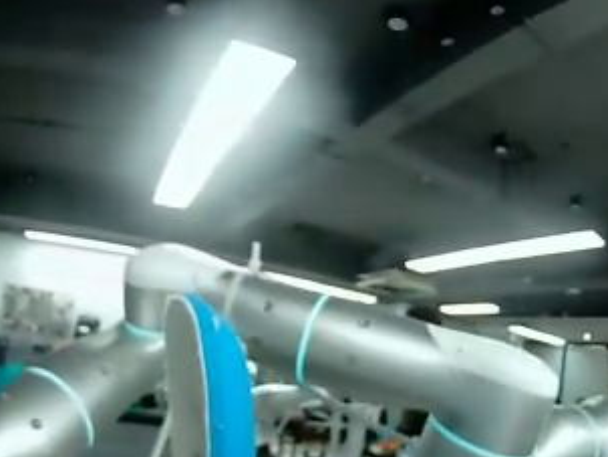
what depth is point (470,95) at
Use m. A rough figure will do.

2.6 m

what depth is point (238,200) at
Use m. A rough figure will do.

4.3 m

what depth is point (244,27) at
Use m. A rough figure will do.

2.3 m

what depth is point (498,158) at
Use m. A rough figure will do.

3.2 m

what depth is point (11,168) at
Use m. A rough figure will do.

4.0 m

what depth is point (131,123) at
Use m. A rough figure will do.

3.2 m

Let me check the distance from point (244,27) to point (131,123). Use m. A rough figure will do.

1.5 m

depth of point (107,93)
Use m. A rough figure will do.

2.8 m

